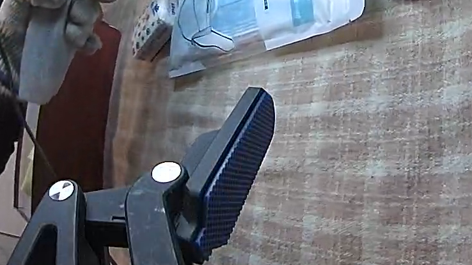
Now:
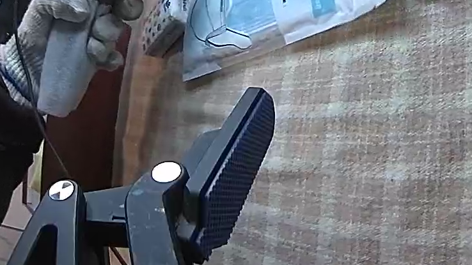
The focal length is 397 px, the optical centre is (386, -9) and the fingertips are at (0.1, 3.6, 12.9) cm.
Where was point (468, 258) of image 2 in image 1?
[448, 253]
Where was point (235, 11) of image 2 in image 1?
[220, 13]
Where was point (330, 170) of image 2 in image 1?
[313, 168]
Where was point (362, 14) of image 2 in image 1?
[339, 26]
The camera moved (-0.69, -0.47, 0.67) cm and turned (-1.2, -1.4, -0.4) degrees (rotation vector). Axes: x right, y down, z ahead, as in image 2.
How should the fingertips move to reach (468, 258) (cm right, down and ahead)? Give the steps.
In image 1: (448, 253)
Lens distortion: too large to triangulate
Depth by eye ≈ 16.9 cm
Right of the camera ≈ 4.3 cm
Down from the camera ≈ 13.9 cm
Offset = (right, down, depth) − fingertips = (4.3, 13.9, 16.9) − (0.1, 3.6, 12.9) = (4.2, 10.3, 4.0) cm
Would the fingertips close on that exact spot? no
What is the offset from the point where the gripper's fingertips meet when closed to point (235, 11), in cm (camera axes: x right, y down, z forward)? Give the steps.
In image 1: (220, 13)
Lens distortion: too large to triangulate
Depth by eye ≈ 32.4 cm
Right of the camera ≈ -13.0 cm
Down from the camera ≈ 1.7 cm
Offset = (right, down, depth) − fingertips = (-13.0, 1.7, 32.4) − (0.1, 3.6, 12.9) = (-13.1, -1.9, 19.5) cm
Would the fingertips close on that exact spot? no
